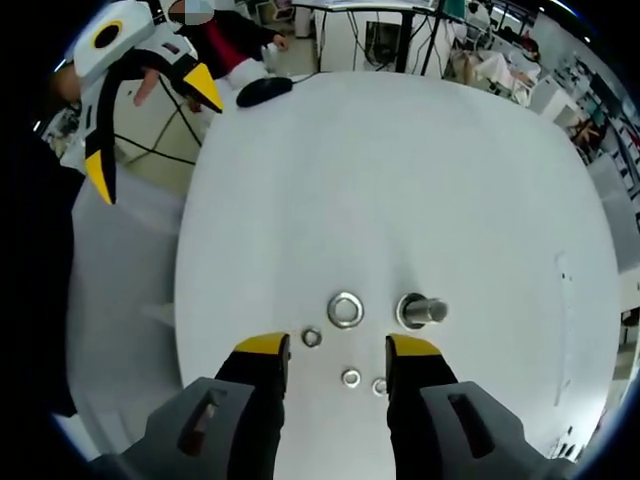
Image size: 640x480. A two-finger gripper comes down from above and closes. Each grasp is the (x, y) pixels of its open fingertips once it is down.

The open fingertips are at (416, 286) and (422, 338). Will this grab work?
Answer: Yes

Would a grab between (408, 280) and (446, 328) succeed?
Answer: Yes

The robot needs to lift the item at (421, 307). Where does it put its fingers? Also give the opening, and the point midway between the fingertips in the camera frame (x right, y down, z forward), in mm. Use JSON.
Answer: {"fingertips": [[396, 324], [446, 298]], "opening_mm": 51, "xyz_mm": [80, 55, 159]}

